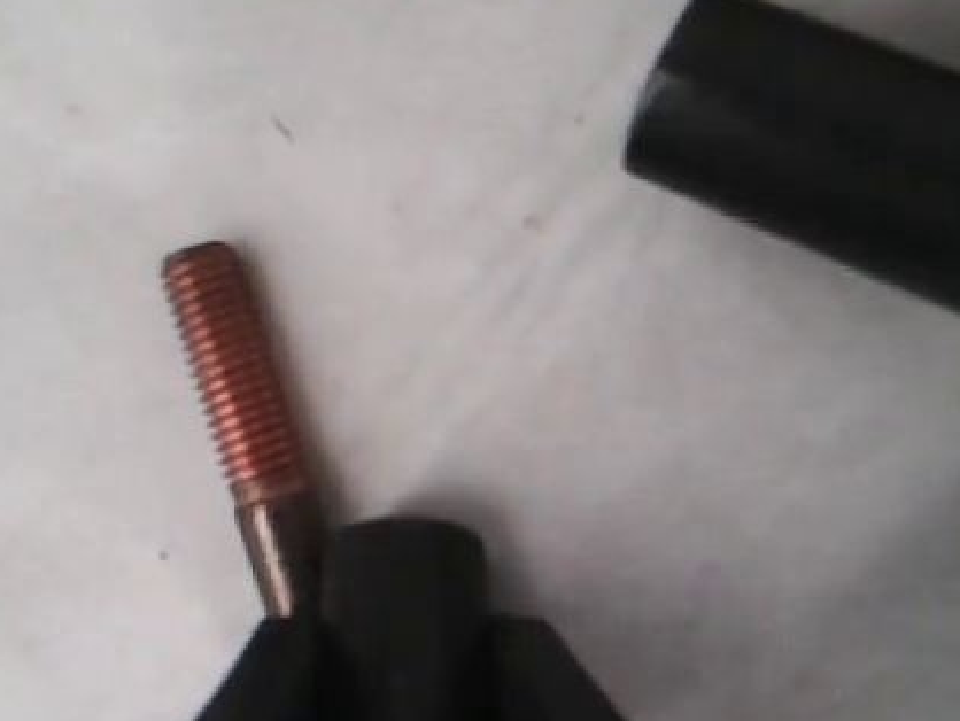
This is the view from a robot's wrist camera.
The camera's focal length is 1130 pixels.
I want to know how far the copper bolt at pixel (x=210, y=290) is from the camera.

approx. 0.111 m

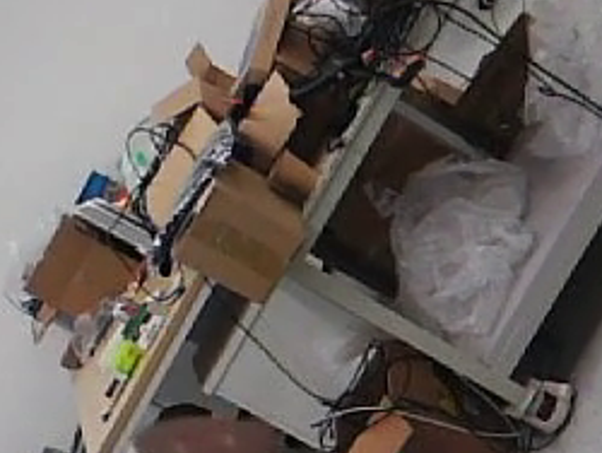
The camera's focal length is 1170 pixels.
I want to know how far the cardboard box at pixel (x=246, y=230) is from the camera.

approx. 2.179 m

